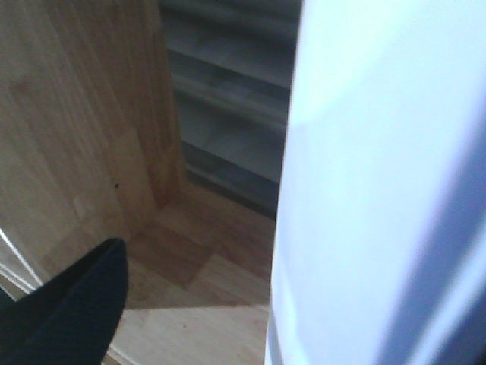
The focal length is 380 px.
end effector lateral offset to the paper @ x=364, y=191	right: 2.3 cm
